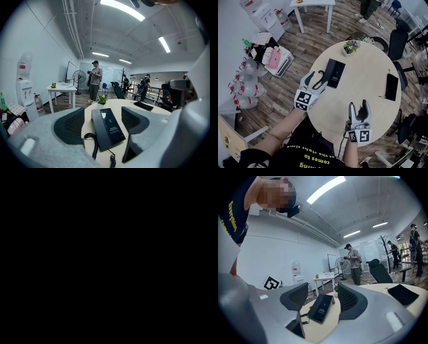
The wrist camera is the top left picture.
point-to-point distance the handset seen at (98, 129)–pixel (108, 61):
5.27 m.
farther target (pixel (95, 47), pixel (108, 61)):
Pixel (108, 61).
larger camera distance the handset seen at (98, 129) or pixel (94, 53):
Pixel (94, 53).
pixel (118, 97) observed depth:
1.01 m.
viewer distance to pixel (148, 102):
2.55 m.
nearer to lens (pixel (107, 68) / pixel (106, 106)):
Pixel (106, 106).
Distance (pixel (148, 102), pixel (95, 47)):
5.42 m.
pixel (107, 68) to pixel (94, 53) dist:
2.02 m.
